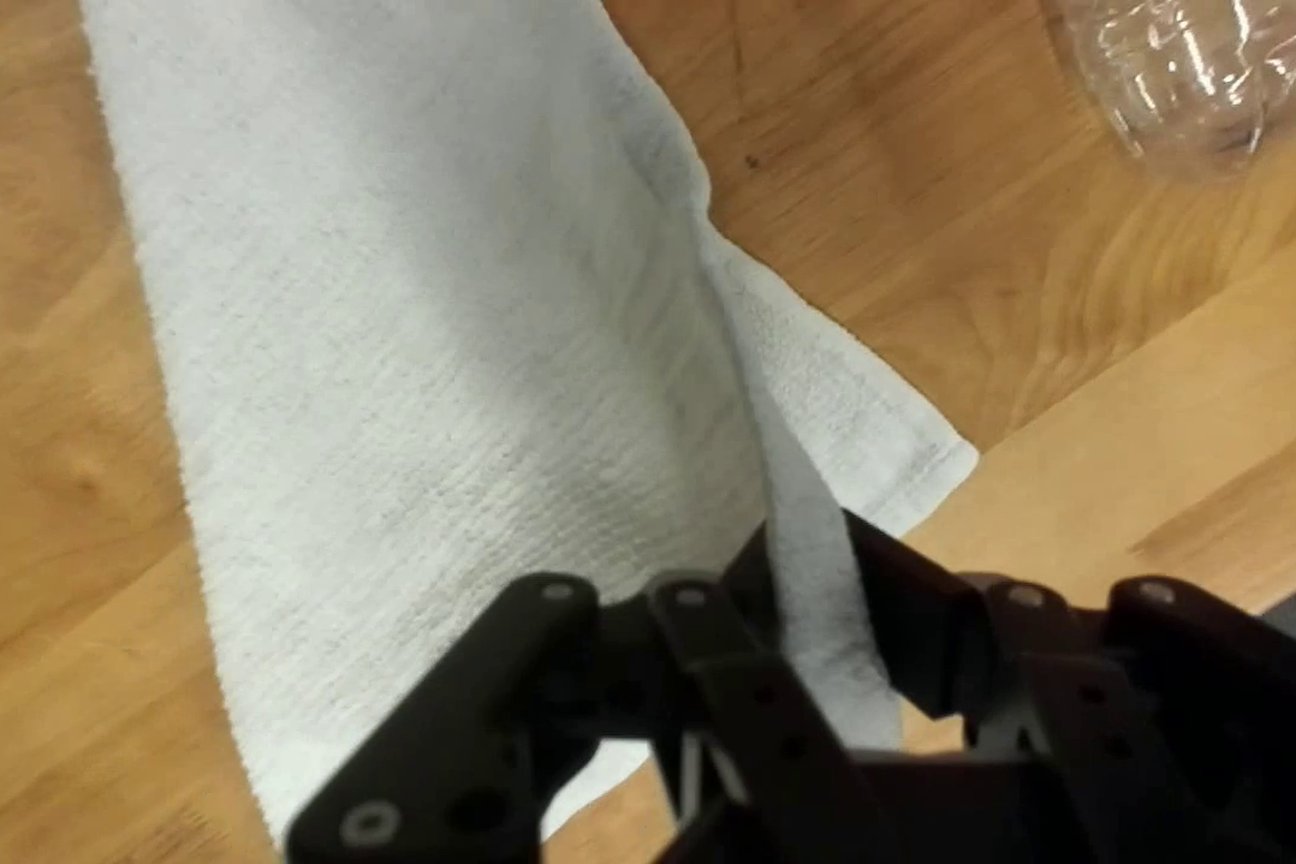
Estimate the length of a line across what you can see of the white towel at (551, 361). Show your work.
Actual size: about 21.2 cm
Edge pixels: (171, 418), (827, 320)
Apparent size = sqrt((827 - 171)^2 + (418 - 320)^2) = 663 px
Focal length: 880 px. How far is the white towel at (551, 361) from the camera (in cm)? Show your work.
Depth = focal length * actual size / apparent size = 880 * 21.2 / 663 = 28.1 cm
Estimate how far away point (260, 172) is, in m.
0.25
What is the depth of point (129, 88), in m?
0.24
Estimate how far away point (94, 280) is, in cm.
25.7
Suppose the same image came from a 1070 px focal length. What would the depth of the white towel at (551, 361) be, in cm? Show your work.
Depth = focal length * actual size / apparent size = 1070 * 21.2 / 663 = 34.2 cm
